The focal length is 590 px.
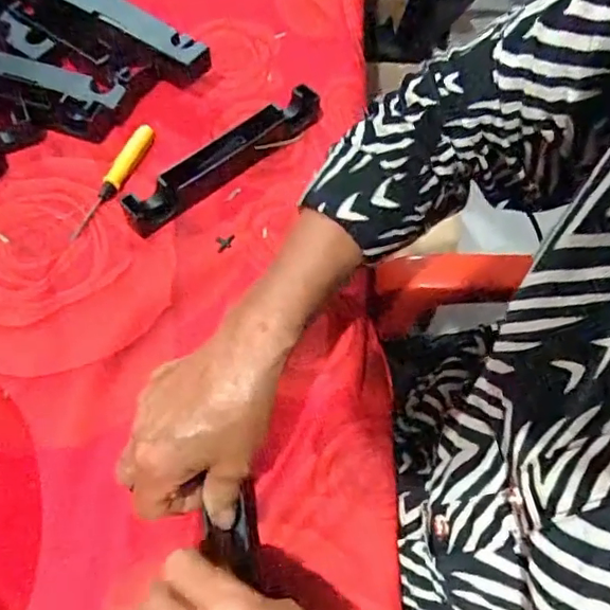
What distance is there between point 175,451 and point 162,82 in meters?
0.371

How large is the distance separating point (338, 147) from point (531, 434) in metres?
0.186

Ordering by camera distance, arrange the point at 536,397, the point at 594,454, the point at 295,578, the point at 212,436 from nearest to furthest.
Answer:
1. the point at 594,454
2. the point at 536,397
3. the point at 212,436
4. the point at 295,578

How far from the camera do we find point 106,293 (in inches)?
17.09

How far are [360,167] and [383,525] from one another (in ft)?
0.714

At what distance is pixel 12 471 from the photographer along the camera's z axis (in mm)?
374

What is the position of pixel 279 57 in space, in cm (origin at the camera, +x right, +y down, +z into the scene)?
(-2.6, -24.3, 57.9)

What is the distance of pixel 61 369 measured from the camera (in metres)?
0.400

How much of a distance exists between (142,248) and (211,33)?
267mm

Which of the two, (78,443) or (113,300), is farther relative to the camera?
(113,300)

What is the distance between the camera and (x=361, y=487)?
379mm

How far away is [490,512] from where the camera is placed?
1.008 ft

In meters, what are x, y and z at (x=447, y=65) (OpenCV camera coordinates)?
(0.080, -0.136, 0.337)

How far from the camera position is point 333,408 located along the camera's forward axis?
39.8cm

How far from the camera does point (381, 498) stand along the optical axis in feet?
1.240

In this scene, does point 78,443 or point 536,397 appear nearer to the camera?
point 536,397

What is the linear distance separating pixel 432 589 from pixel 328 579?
0.065 m

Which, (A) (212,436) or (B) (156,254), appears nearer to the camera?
(A) (212,436)

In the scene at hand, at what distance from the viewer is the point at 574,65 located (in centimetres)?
27.6

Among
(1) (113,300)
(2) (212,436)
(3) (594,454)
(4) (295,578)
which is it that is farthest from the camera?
(1) (113,300)

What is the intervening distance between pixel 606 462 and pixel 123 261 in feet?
1.173

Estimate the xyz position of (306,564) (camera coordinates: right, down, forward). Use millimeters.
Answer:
(0, 155, 353)

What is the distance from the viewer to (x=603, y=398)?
0.227 meters
